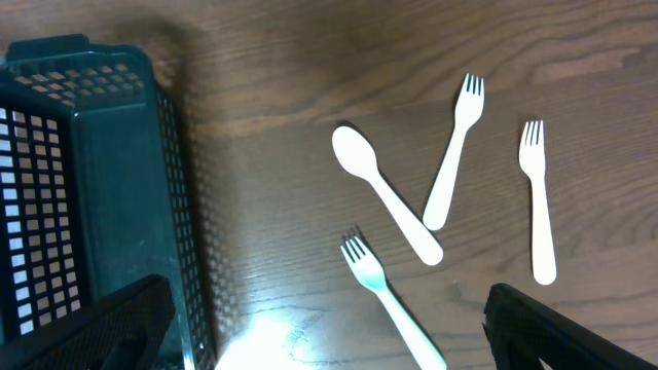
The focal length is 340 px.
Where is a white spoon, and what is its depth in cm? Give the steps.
Pixel: (353, 149)
Edges: (336, 129), (437, 263)
Span in the image = sqrt((437 - 336)^2 + (263 - 129)^2) = 168 px
Physical span ≈ 16.1 cm
Depth = focal length * physical span / span in the image = 340 * 16.1 / 168 = 32.6 cm
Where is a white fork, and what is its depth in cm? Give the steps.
Pixel: (469, 107)
Edges: (432, 230), (478, 77)
Span in the image = sqrt((478 - 432)^2 + (230 - 77)^2) = 160 px
Physical span ≈ 15.8 cm
Depth = focal length * physical span / span in the image = 340 * 15.8 / 160 = 33.6 cm
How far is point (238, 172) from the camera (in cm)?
32.0
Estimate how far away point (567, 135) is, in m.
0.336
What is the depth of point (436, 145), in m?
0.329
